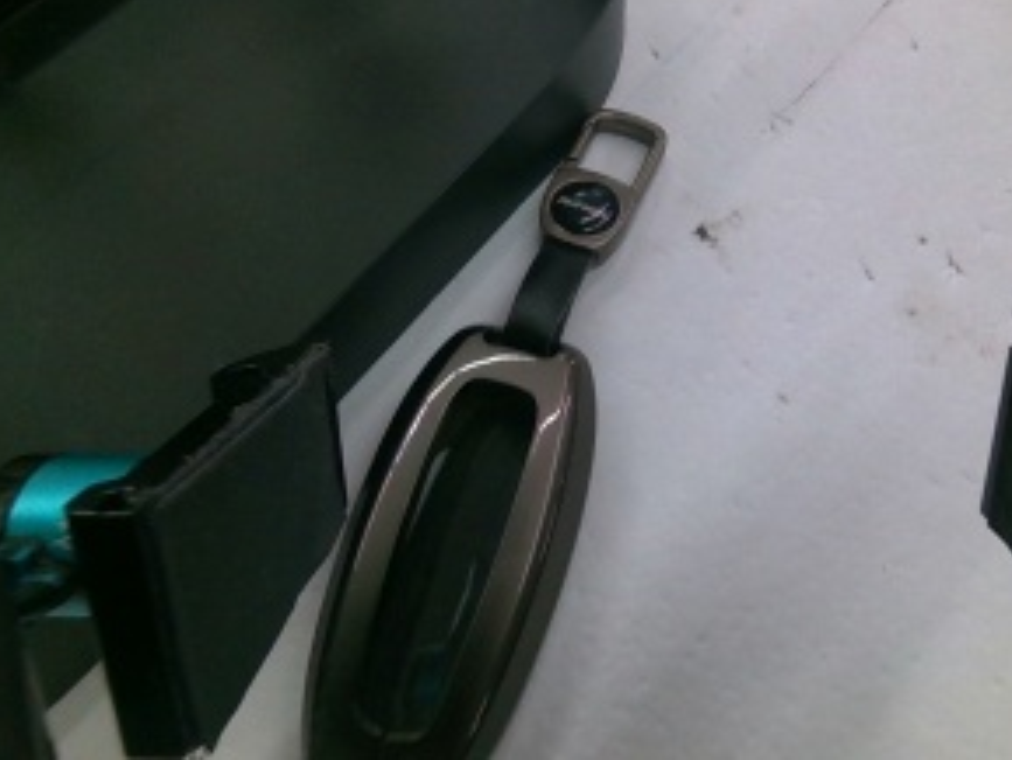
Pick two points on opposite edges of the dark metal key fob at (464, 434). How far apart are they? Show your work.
Physical span ≈ 3.9 cm
Endpoints: (396, 414), (588, 471)
Span in the image = √((588 - 396)² + (471 - 414)²) = 200 px
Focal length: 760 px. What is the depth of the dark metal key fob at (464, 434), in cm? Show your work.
Distance from the camera = focal length × physical span / span in the image = 760 × 3.9 / 200 = 14.8 cm
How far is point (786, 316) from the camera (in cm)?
17.5
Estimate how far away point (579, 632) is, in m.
0.148
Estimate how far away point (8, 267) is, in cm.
17.9
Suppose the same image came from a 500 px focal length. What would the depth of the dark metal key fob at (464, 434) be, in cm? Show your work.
Distance from the camera = focal length × physical span / span in the image = 500 × 3.9 / 200 = 9.8 cm
